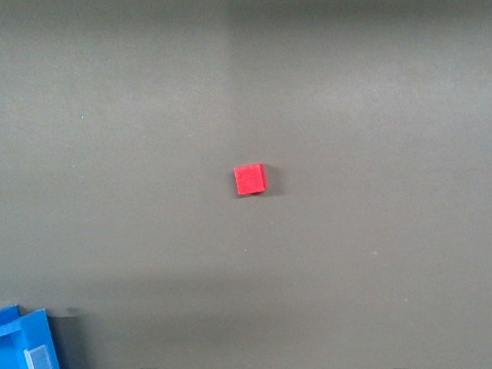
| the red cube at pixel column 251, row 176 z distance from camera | 52.7 cm. |
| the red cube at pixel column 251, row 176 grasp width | 4.0 cm. |
